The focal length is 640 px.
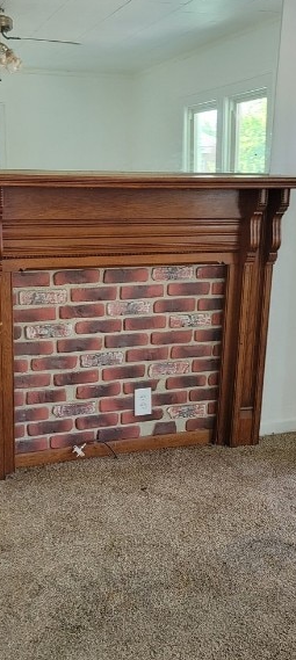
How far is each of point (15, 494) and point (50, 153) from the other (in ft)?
4.06

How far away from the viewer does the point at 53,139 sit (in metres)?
2.27

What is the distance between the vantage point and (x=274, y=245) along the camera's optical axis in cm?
259

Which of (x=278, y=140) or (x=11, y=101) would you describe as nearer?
(x=11, y=101)

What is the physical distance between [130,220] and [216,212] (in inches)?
14.4

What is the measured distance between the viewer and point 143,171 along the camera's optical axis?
7.94ft

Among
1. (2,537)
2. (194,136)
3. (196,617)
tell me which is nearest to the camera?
(196,617)

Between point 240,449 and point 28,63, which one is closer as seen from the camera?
point 28,63

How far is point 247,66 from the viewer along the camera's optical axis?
2479mm

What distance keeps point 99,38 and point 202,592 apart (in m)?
1.88

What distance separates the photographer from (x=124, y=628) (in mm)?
1636

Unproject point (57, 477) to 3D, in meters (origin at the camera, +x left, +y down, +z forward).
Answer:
(0.35, 0.57, 2.43)

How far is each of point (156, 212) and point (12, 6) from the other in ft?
2.84

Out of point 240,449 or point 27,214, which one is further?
point 240,449

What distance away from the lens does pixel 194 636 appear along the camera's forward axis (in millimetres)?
1622

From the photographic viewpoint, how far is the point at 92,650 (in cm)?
156

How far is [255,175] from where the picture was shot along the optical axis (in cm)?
247

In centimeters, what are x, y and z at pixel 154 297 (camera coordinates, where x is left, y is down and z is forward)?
(-3, -13, 258)

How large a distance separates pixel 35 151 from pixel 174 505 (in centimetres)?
135

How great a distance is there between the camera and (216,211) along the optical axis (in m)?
2.53

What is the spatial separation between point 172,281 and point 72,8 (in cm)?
107

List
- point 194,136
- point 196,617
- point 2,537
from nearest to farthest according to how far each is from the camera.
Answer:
point 196,617 → point 2,537 → point 194,136

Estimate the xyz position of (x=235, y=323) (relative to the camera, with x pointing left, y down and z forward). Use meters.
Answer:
(-0.37, -0.03, 2.69)
